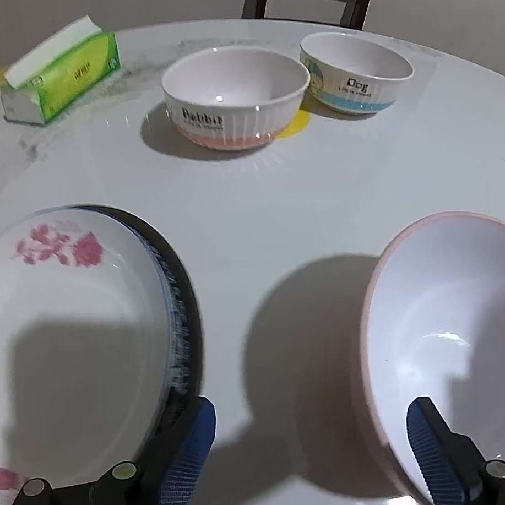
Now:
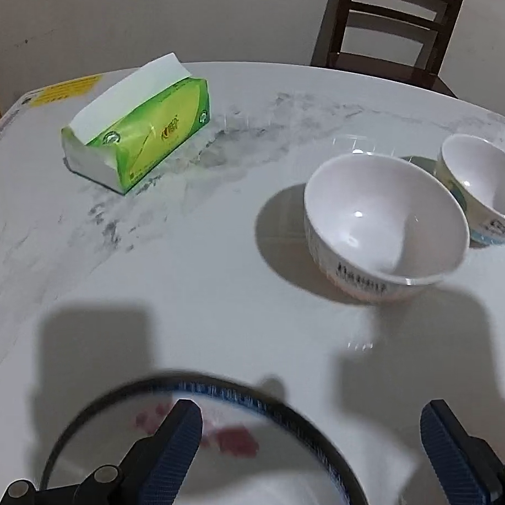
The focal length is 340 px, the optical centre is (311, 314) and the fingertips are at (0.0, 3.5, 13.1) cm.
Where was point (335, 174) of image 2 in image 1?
[195, 64]
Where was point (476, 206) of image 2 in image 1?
[330, 70]
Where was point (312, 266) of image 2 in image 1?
[177, 133]
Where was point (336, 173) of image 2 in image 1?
[196, 63]
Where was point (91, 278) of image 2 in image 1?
[13, 184]
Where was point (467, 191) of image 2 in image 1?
[322, 62]
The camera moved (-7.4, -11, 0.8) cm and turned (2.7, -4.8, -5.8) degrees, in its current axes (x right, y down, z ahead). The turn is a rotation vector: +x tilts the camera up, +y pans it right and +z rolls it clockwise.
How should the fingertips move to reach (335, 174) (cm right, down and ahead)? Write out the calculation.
Match in image 1: (195, 64)
Lens distortion: too large to triangulate
Depth: about 22.8 cm
Right of the camera: about 1.7 cm
Down from the camera: about -10.0 cm
Offset = (right, down, depth) - fingertips = (1.7, -10.0, 22.8) - (0.0, 3.5, 13.1) = (1.7, -13.5, 9.7) cm
Between the fingers? no
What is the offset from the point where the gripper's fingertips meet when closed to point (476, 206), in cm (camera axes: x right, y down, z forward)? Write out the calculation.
Match in image 1: (330, 70)
Lens distortion: too large to triangulate
Depth: about 23.8 cm
Right of the camera: about 13.1 cm
Down from the camera: about -8.5 cm
Offset = (right, down, depth) - fingertips = (13.1, -8.5, 23.8) - (0.0, 3.5, 13.1) = (13.1, -12.0, 10.7) cm
Between the fingers? no
